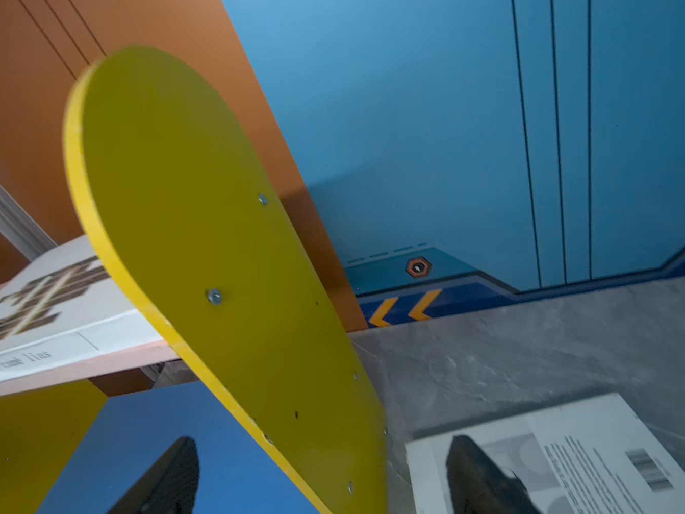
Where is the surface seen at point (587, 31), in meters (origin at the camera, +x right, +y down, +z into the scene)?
(0.278, -0.240, 0.411)

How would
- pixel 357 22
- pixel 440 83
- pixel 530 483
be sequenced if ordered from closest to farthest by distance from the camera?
pixel 530 483 → pixel 357 22 → pixel 440 83

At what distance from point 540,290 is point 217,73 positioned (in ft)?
2.030

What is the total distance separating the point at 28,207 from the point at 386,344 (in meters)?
0.775

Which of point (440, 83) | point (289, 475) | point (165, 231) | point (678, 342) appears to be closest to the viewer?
point (165, 231)

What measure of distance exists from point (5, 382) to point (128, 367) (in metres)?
0.117

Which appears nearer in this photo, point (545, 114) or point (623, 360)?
point (545, 114)

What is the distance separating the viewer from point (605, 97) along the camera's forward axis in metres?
0.446

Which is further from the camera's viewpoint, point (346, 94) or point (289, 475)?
point (346, 94)

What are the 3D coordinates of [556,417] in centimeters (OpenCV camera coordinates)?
(25.7, 18.1, 43.4)

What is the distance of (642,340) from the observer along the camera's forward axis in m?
0.510

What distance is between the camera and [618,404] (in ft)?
1.384

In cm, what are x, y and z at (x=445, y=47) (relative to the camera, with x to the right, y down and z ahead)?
(12.5, -24.2, 43.4)

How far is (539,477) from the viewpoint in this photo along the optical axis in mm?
394

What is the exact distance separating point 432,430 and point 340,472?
0.716ft

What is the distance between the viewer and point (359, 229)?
60.3cm

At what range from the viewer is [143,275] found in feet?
0.566

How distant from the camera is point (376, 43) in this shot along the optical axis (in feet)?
1.443

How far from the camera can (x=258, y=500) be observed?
380 mm

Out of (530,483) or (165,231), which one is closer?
(165,231)

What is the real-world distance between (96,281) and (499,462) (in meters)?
0.456

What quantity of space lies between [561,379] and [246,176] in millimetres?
500

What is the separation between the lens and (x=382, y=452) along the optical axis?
0.494 m
